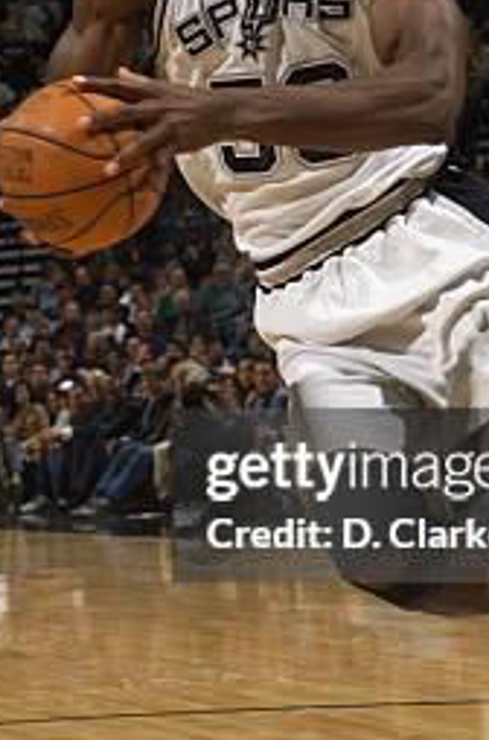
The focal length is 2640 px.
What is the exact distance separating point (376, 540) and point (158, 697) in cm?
346

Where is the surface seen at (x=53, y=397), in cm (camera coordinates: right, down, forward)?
(-131, 19, 1828)

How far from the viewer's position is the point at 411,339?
5.04 m

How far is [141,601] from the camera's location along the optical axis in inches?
478

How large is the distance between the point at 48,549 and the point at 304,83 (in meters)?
10.7

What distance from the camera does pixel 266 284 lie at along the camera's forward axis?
209 inches

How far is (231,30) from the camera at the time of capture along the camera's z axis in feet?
16.8

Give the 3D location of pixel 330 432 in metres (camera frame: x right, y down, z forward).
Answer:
(0.16, 0.12, 5.02)

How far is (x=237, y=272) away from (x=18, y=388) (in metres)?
1.84

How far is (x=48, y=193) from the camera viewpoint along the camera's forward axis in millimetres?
4735

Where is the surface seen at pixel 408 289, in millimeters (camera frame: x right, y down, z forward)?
(312, -151, 5010)

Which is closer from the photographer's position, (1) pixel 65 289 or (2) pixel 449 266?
(2) pixel 449 266

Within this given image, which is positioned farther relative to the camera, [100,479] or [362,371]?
[100,479]

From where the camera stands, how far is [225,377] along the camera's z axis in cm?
1577

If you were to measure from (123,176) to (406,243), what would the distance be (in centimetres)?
65

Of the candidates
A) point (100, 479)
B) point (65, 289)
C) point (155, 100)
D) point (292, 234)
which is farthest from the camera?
point (65, 289)

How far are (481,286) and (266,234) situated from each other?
0.46 meters

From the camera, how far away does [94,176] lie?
4.70 metres

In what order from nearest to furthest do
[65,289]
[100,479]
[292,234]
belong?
[292,234] < [100,479] < [65,289]

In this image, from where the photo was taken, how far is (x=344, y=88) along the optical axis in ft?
15.1

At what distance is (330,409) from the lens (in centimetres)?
505

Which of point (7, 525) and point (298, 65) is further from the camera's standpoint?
point (7, 525)

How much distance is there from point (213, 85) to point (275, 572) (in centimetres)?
845
